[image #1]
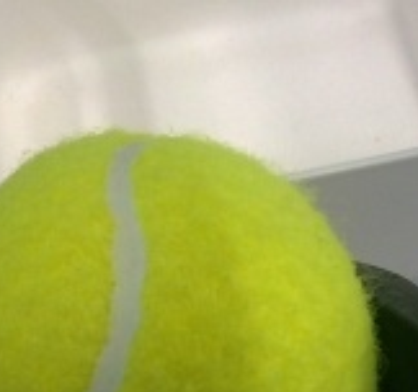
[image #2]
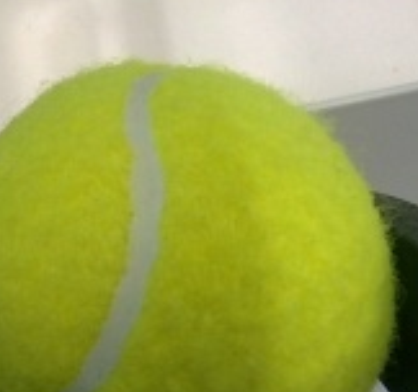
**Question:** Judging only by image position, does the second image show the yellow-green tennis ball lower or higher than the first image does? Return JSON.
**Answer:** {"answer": "higher"}

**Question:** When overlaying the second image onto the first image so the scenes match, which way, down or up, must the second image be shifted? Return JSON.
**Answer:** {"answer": "down"}

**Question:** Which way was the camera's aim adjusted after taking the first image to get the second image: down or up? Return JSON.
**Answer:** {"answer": "down"}

